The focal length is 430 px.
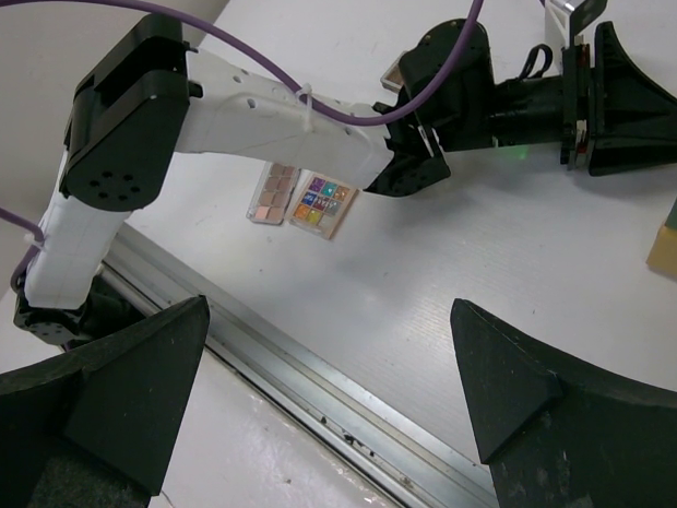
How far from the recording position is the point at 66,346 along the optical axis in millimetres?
529

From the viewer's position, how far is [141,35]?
287 mm

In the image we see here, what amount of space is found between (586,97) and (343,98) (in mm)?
311

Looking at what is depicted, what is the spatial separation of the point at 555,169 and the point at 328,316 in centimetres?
26.9

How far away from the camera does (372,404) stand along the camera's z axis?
403mm

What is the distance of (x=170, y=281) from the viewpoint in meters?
0.582

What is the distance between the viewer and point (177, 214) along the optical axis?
2.058 feet

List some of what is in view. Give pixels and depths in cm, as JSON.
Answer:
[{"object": "brown-pink palette", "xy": [273, 197], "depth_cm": 55.1}, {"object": "small multicoloured palette", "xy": [321, 204], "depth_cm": 51.2}, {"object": "metal rail", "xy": [345, 388], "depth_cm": 42.0}]

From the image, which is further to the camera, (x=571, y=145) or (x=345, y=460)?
(x=345, y=460)

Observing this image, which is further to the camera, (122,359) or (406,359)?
(406,359)

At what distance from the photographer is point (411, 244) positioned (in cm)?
44.5

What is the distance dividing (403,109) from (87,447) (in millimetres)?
308

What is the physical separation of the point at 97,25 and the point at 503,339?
0.840 m

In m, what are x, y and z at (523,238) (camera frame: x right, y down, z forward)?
(0.172, -0.014, 0.396)

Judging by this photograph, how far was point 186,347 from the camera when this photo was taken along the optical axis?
13.2 cm

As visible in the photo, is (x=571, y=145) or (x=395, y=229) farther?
(x=395, y=229)

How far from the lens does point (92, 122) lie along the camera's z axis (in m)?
0.294

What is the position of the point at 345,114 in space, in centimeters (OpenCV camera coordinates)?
(0.6, -11.4, 34.9)
